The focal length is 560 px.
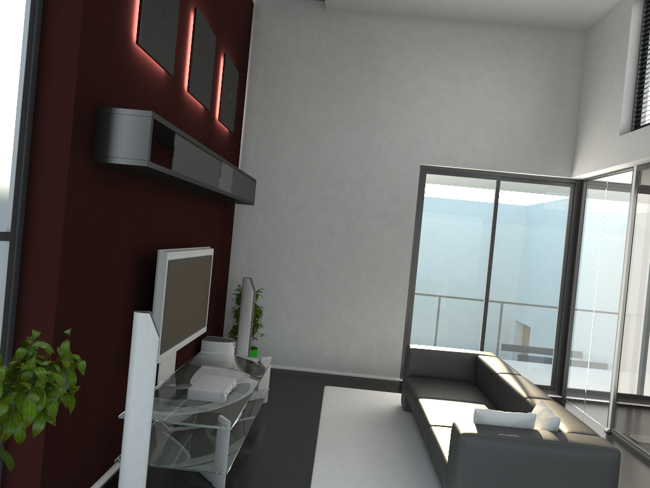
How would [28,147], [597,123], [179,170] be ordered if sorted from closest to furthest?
[28,147] → [179,170] → [597,123]

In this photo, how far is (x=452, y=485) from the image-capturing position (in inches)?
127

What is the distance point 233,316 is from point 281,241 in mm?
1113

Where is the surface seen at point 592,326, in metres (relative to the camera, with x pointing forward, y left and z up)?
(6.31, -3.00, -0.92)

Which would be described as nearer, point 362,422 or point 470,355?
point 362,422

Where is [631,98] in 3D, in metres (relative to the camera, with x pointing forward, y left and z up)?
(5.75, -3.14, 1.49)

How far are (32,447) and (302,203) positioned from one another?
462 centimetres

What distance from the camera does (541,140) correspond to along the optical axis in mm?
6914

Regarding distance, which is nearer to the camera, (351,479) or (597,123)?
(351,479)

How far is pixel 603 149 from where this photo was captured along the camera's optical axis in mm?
6084

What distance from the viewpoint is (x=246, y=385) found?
459 cm

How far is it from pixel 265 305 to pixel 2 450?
5781 mm

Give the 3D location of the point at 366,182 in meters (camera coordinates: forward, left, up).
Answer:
(6.99, -0.52, 0.77)

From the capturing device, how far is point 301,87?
7.01 meters

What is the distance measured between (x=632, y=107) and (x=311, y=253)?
3856 mm

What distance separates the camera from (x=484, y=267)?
7.05 m

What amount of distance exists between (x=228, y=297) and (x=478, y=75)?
415 centimetres

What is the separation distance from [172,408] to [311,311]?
332cm

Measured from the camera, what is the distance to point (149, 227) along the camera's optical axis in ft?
13.3

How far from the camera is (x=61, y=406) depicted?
2.98 metres

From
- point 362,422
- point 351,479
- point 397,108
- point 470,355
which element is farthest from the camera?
point 397,108

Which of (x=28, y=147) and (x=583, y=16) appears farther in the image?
(x=583, y=16)

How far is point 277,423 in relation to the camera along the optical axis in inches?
197
